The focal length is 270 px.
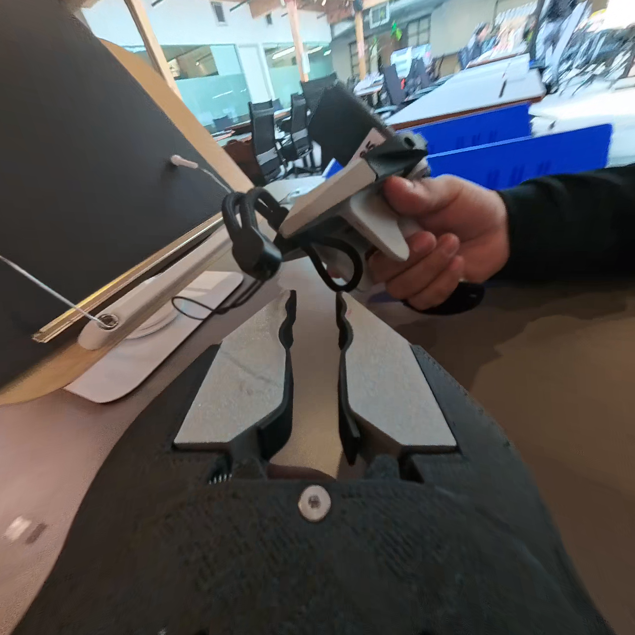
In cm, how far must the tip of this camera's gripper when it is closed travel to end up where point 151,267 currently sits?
16.2

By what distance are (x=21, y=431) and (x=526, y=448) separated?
410 mm

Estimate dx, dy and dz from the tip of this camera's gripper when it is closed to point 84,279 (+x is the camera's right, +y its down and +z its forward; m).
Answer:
(-0.169, -0.013, 0.041)

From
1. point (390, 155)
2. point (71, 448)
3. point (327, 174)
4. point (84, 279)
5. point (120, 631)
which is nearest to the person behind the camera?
point (120, 631)

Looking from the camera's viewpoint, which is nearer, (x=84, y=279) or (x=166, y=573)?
(x=166, y=573)

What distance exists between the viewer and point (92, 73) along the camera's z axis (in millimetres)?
256

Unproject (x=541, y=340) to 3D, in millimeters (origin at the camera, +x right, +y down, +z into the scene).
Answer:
(174, 18, 207)

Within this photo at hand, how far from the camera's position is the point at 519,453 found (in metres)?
0.153

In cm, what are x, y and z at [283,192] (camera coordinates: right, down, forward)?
(-8.9, -33.0, 70.7)

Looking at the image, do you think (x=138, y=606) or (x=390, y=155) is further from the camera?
(x=390, y=155)

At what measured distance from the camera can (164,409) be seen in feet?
0.235

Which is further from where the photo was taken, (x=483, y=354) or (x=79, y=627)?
(x=483, y=354)

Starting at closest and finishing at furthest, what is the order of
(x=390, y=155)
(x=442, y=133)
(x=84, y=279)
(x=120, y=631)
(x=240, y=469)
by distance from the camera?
(x=120, y=631), (x=240, y=469), (x=390, y=155), (x=84, y=279), (x=442, y=133)

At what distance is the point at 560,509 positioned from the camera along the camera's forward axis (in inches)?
5.19

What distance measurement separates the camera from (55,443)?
23.0 centimetres

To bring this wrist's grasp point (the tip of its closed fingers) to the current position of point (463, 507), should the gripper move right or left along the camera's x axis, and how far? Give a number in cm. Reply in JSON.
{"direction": "right", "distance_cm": 2.7}

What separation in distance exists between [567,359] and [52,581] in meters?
0.266

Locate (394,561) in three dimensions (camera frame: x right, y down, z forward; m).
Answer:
(0.012, 0.039, 0.043)

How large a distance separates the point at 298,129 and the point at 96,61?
3.861 metres

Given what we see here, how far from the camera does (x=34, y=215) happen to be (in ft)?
0.613

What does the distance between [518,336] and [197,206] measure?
327 millimetres

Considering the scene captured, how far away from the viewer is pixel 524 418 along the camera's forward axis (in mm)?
167

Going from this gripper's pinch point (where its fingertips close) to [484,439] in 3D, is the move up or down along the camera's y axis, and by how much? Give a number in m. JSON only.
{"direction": "down", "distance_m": 0.044}

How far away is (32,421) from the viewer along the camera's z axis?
25.7cm

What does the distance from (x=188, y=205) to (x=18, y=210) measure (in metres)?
0.127

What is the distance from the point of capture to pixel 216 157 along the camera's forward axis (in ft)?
1.102

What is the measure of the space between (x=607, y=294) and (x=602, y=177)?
9.5cm
